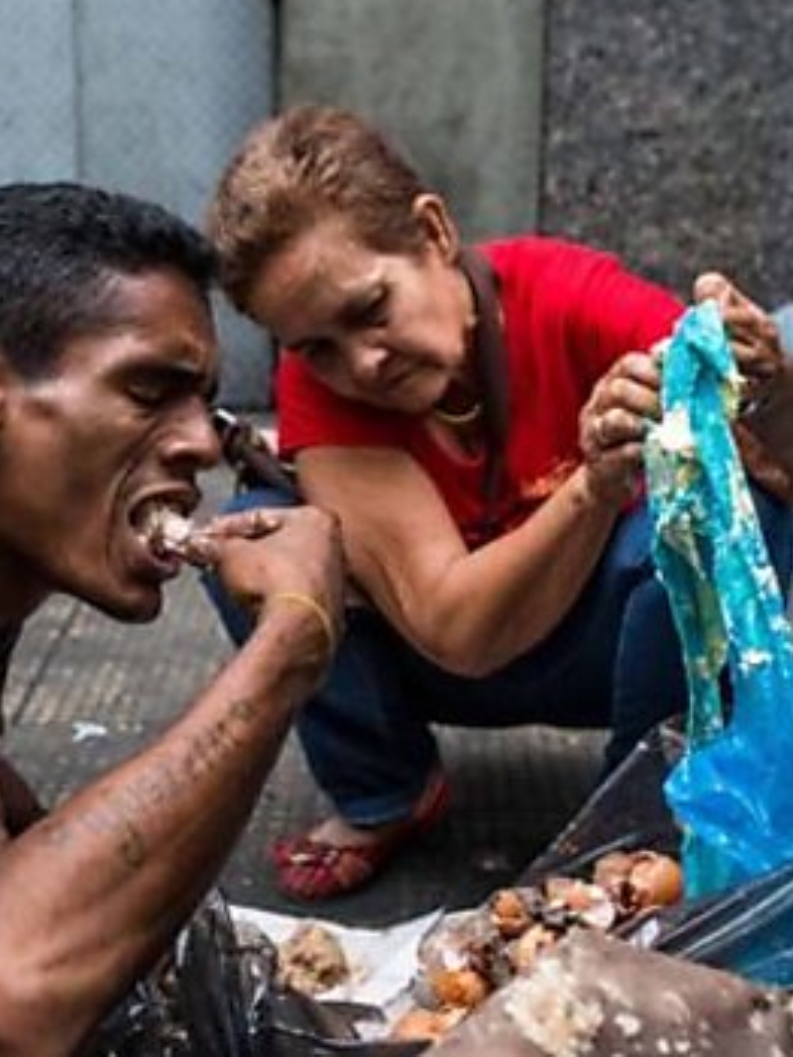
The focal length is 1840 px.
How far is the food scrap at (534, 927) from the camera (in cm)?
196.6
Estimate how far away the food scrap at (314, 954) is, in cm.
219.1
